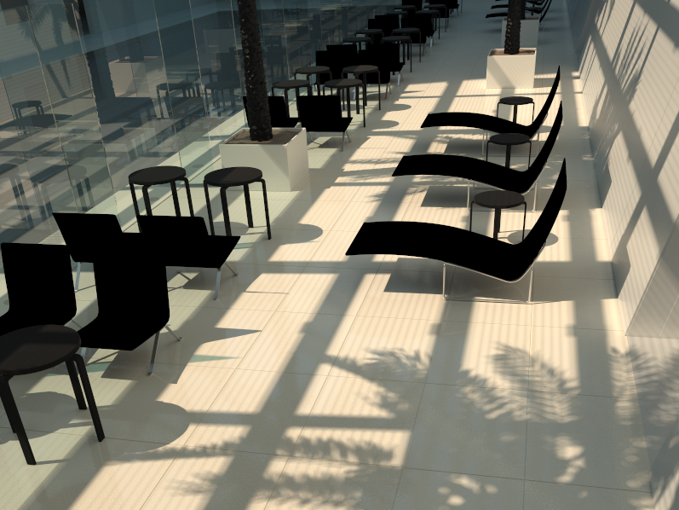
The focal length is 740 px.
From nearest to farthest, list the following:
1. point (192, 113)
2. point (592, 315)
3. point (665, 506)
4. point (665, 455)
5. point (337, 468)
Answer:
point (665, 506)
point (665, 455)
point (337, 468)
point (592, 315)
point (192, 113)

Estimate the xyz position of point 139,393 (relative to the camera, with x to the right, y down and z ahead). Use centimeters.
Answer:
(-166, 113, 607)

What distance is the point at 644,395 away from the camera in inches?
222

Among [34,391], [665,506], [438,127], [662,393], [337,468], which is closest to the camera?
[665,506]

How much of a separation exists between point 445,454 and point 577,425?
1.03 m

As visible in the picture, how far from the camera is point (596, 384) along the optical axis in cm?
582

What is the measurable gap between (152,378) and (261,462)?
1640 millimetres

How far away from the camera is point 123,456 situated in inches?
207

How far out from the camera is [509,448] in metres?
5.10

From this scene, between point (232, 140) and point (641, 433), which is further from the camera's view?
point (232, 140)

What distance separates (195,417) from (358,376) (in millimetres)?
1382

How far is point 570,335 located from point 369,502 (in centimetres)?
285

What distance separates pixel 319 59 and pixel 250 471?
13.5 m

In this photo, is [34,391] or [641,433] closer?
[641,433]

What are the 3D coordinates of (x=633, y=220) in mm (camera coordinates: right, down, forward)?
(2937, -329, 7628)

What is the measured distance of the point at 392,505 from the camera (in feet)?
15.1

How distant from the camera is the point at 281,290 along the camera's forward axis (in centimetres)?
784

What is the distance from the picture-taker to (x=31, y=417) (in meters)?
5.81

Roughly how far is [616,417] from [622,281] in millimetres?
2204

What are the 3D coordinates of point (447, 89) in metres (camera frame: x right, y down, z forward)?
(2.37, -3.52, 17.28)

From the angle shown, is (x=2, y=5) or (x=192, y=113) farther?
(x=2, y=5)

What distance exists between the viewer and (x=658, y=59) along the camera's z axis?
8977 mm

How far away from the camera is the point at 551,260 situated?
8183 millimetres
